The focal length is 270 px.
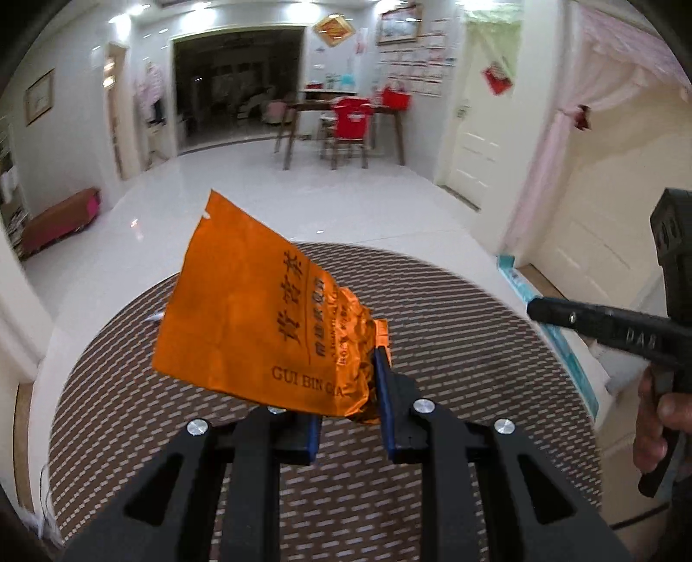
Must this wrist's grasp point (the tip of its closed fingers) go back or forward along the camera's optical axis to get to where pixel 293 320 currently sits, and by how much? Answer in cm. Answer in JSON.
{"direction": "back", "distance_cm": 5.4}

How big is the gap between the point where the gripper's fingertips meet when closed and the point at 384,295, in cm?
16.3

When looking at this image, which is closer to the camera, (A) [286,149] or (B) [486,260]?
(B) [486,260]

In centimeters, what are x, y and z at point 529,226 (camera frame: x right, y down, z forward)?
(114.4, -39.6, 136.8)

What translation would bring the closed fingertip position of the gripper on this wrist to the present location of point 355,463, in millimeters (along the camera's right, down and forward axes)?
(6, 90, 30)

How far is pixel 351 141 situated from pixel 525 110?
73.24 inches

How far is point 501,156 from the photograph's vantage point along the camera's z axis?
136.8cm

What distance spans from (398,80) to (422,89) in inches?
20.55

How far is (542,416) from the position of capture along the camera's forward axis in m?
0.187

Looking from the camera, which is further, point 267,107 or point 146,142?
point 267,107

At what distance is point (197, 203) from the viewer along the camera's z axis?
1949 millimetres

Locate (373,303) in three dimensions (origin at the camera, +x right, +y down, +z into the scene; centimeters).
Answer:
(2.7, 1.5, 27.5)

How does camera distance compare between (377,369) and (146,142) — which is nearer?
(377,369)

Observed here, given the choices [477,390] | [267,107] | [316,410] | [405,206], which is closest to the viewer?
[316,410]

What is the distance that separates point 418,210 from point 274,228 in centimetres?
116.7

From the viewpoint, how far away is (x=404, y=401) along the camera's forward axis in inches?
3.21

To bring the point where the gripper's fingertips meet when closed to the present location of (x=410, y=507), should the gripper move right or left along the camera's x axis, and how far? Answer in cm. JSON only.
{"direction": "right", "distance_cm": 4.5}

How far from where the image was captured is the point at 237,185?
222.8cm

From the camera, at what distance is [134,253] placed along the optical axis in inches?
55.75

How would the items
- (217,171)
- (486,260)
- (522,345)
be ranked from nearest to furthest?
(522,345) → (486,260) → (217,171)

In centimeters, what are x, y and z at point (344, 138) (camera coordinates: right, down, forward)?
(-3.8, -154.8, 242.6)

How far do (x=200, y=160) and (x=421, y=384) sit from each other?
12.880 feet

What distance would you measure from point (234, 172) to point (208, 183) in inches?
14.08

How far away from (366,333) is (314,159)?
10.600 feet

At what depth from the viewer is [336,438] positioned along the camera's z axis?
0.175 m

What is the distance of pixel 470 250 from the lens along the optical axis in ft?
5.595

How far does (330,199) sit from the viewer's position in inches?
81.75
